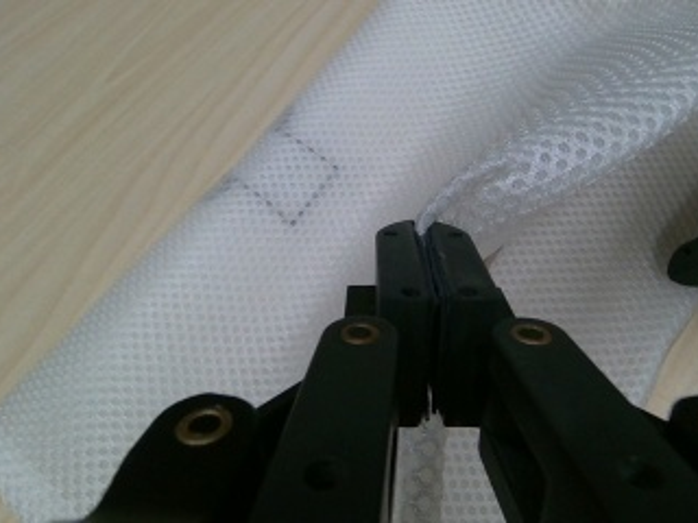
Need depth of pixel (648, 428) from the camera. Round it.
5 centimeters

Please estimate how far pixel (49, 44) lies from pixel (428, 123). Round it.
22 centimeters

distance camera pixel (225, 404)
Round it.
7 centimeters

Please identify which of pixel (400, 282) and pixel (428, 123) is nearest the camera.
pixel (400, 282)

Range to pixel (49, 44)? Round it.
28 centimeters

